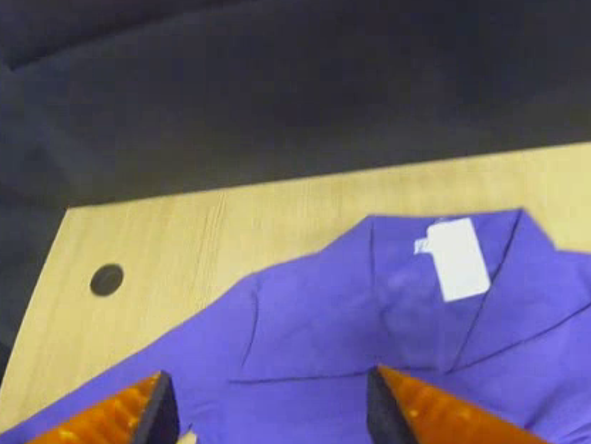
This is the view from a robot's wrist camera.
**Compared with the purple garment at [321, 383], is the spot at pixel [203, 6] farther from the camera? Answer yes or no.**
No

